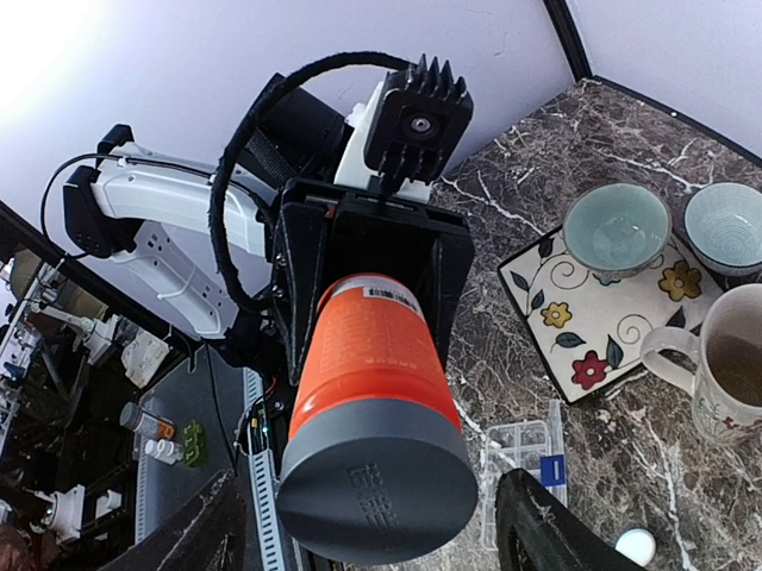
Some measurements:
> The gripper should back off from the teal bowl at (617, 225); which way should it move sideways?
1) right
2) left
2
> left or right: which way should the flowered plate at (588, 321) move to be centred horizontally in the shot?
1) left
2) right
1
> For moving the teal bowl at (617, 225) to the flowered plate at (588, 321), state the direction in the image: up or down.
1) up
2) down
2
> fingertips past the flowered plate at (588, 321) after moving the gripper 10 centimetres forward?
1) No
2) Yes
1
